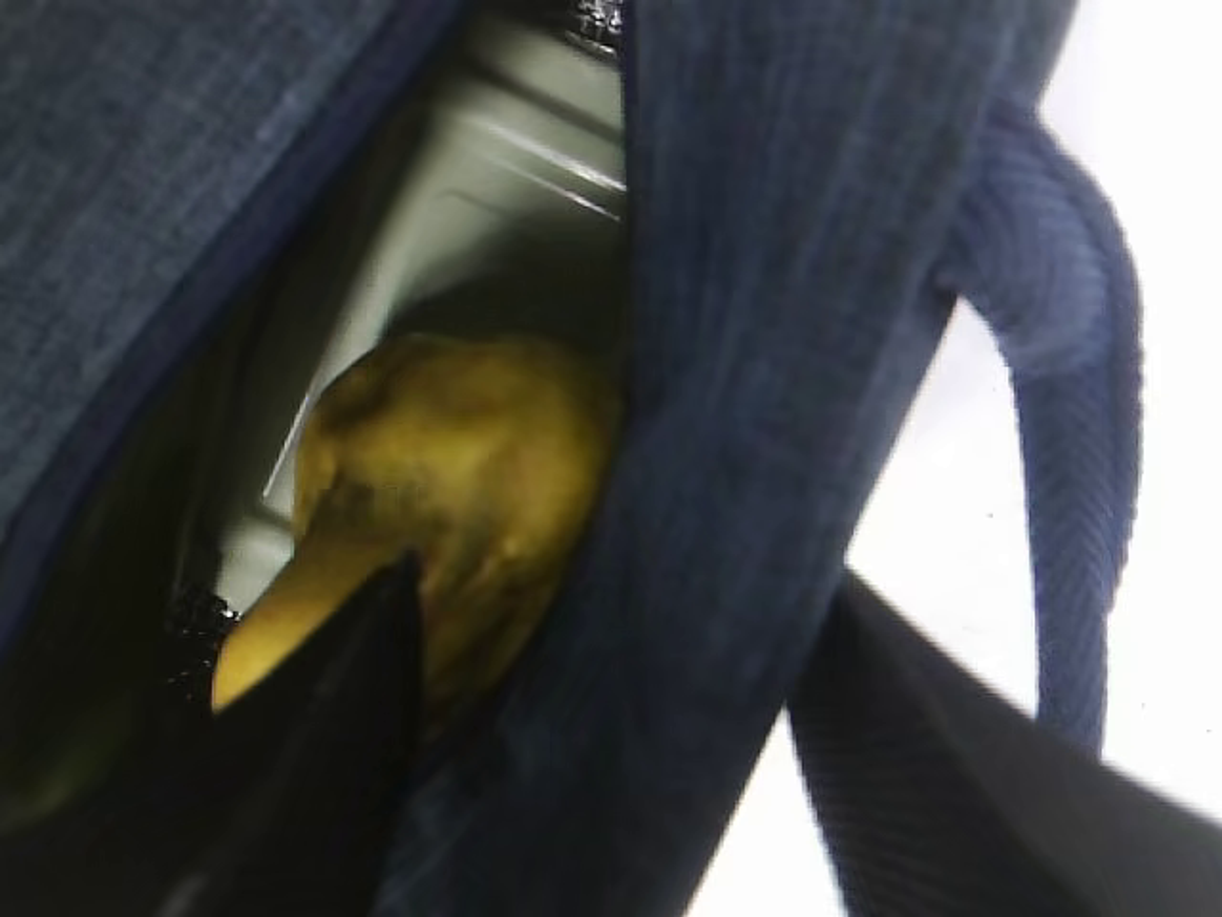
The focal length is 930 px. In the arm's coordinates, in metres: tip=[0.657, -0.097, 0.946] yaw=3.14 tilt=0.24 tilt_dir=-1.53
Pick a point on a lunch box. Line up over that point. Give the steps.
Lunch box: at (499, 172)
Going straight down, the gripper lands at: (601, 413)
Offset right in the picture ≈ -0.022 m
Offset up in the picture ≈ 0.062 m
Picture right, in the arm's axes = (cos(yaw), sin(yaw)) = (cos(3.14), sin(3.14)) = (-1.000, 0.002)
Picture up, in the arm's axes = (-sin(yaw), cos(yaw)) = (-0.002, -1.000)
Move = offset right × picture right + offset up × picture up = -0.022 × (-1.000, 0.002) + 0.062 × (-0.002, -1.000) = (0.022, -0.062) m
Goal = tip + move = (0.657, -0.097) + (0.022, -0.062) = (0.679, -0.159) m
Length of the move = √(0.022² + (-0.062)²) = 0.066 m
Lined up already (within 0.02 m)? 0.066 ≥ 0.02, so no
